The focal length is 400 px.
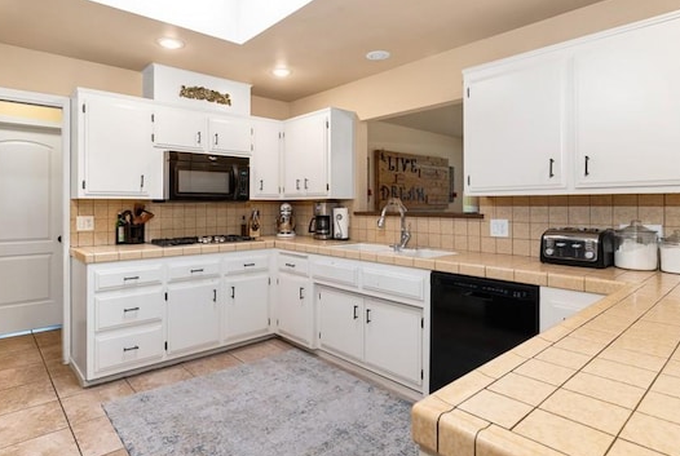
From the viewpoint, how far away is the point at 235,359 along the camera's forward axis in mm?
3144

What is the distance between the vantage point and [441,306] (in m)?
2.33

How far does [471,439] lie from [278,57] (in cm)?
301

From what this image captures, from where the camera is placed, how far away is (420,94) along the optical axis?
10.3ft

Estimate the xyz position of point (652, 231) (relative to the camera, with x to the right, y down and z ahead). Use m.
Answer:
(1.55, 0.02, 2.10)

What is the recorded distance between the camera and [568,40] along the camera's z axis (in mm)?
2269

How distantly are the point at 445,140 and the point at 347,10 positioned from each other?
3.30 meters

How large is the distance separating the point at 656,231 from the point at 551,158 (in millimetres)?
620

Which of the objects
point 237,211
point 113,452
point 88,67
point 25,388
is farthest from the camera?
point 237,211

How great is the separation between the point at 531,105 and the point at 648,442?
2.07 m

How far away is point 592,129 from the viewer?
2.10 meters

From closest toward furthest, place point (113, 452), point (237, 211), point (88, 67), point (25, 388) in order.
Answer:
point (113, 452) → point (25, 388) → point (88, 67) → point (237, 211)

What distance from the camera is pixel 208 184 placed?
3340 mm

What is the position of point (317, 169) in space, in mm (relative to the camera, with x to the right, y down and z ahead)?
(-212, -527, 3608)

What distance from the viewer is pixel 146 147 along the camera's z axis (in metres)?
3.04

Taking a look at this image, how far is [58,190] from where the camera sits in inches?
149

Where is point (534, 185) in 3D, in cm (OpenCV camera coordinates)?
(108, -24, 231)

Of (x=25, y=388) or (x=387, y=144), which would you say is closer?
(x=25, y=388)

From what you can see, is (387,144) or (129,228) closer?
(129,228)

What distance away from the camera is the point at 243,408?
2.39 metres

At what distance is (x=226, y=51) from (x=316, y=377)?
2.45 meters

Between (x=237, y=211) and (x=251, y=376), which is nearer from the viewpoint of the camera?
(x=251, y=376)

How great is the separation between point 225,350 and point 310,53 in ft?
8.08
